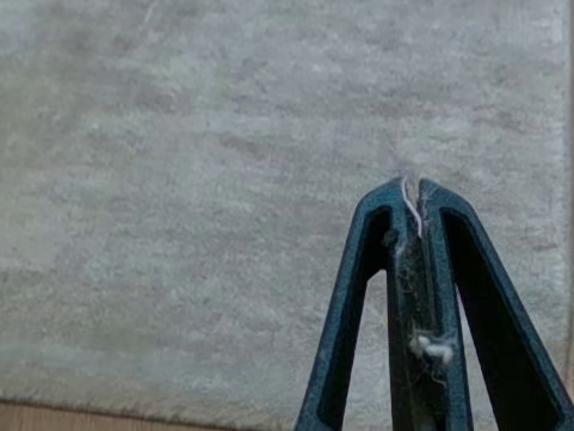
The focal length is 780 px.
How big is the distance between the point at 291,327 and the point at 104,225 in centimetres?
21.5

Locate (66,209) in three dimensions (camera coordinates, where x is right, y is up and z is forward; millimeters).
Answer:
(-218, 4, 792)

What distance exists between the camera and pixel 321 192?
791 mm

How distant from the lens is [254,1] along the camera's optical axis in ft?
2.957

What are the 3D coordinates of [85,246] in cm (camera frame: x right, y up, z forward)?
(-19.5, -3.2, 77.2)

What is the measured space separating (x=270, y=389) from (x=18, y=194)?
1.068 ft

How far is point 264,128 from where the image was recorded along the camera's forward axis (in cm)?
82.6

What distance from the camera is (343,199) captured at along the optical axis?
73.2cm

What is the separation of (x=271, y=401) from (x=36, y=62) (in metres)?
0.454

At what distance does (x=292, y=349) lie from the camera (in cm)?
71.7

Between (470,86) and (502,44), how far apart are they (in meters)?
0.072

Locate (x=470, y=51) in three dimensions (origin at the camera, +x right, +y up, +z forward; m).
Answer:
(0.207, 0.182, 0.864)

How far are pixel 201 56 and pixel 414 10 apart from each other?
249 mm

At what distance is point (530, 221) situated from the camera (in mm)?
768

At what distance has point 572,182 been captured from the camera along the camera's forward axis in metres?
0.795

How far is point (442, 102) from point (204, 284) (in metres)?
0.323

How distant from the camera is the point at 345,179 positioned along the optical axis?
0.795m

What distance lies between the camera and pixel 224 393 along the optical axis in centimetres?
70.1
